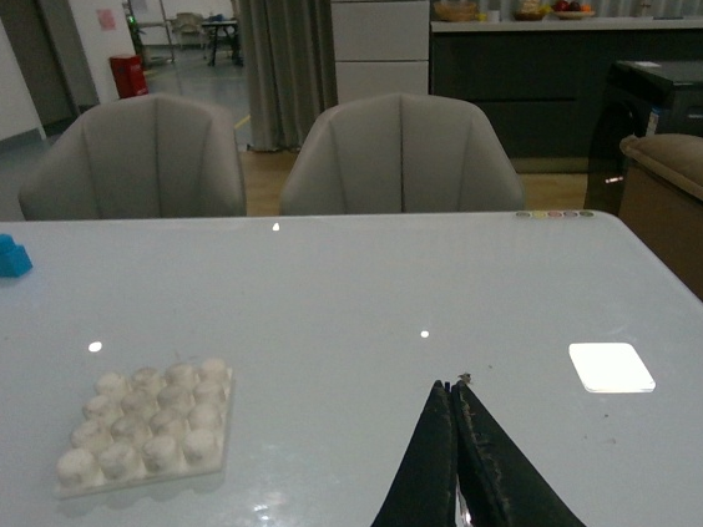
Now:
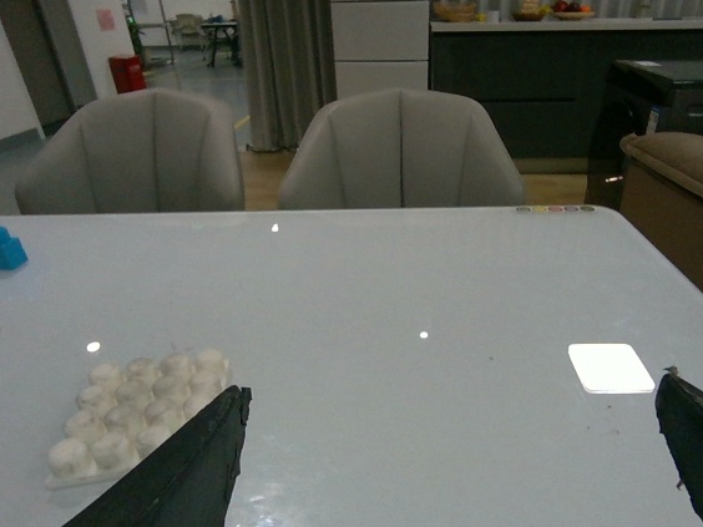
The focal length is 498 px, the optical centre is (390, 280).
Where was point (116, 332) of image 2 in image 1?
[120, 340]
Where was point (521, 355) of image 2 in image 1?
[520, 363]
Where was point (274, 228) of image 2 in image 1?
[276, 233]
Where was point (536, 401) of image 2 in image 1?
[534, 410]
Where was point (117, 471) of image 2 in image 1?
[124, 481]
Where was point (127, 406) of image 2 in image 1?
[133, 416]
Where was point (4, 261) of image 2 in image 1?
[9, 268]
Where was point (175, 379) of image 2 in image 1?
[179, 389]
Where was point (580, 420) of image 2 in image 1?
[577, 429]
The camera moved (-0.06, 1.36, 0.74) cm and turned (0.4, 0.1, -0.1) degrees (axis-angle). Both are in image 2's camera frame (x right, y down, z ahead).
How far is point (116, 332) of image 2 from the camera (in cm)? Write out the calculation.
Same point in image 1: (120, 340)
Lens distortion: small
Corrected for the turn = (120, 340) rotated by (-0.4, -0.1, 0.1) degrees = (119, 343)
Parallax in y = 343 - 332 = 11 px
Pixels from centre = 343 - 280 = 63 px
Depth = (focal length * move down - pixels from centre * move ahead) / parallax = (498 * 1.36 - 63 * 0.74) / 11 = (677.28 - 46.62) / 11 = 630.66 / 11 = 57.3 cm
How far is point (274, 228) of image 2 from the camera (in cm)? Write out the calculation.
Same point in image 1: (276, 233)
Lens distortion: small
Corrected for the turn = (276, 233) rotated by (-0.4, -0.1, 0.1) degrees = (275, 236)
Parallax in y = 236 - 228 = 8 px, too small to triangulate
Depth by eye ~ 84.1 cm
